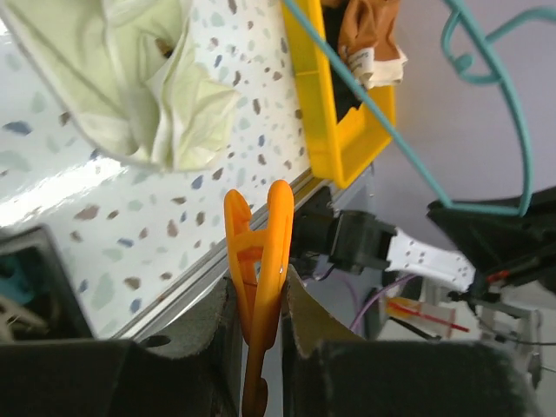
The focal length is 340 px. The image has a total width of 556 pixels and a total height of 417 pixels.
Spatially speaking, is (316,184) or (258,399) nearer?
(258,399)

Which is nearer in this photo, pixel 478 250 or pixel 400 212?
pixel 478 250

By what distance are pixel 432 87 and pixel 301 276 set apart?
0.420 metres

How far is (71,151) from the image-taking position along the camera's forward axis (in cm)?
27.7

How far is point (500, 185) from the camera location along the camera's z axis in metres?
0.637

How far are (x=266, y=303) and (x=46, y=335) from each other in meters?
0.253

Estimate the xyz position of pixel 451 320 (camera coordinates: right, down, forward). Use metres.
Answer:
(0.452, 0.293, 0.906)

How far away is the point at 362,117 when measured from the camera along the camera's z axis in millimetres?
699

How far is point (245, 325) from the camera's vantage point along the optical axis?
11.1 cm

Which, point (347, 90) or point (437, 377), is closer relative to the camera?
point (437, 377)

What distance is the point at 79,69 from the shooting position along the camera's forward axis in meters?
0.272

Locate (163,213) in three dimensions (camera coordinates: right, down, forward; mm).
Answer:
(-126, 2, 356)

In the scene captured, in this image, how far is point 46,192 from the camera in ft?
0.874

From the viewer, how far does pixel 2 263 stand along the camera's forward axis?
22.7 cm

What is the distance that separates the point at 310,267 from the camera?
583 mm

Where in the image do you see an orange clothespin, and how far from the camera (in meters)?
(265, 234), 0.116 meters

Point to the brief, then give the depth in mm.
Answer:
(130, 78), 307 mm

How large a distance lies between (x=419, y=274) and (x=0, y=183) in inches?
19.78

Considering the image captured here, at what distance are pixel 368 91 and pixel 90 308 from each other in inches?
23.68
